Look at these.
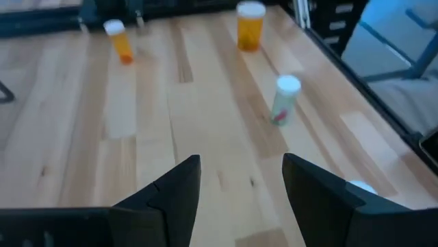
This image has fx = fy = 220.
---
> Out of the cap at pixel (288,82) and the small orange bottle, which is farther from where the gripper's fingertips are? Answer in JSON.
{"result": "small orange bottle"}
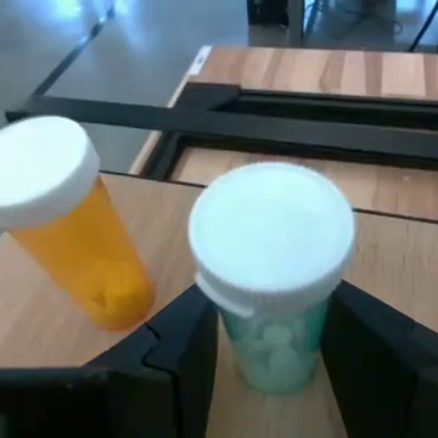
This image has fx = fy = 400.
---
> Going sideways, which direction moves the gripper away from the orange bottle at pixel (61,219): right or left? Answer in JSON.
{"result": "right"}
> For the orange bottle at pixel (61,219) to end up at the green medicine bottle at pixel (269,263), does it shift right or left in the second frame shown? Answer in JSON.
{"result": "right"}
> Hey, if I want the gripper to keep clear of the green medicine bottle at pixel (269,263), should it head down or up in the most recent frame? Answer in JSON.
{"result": "down"}
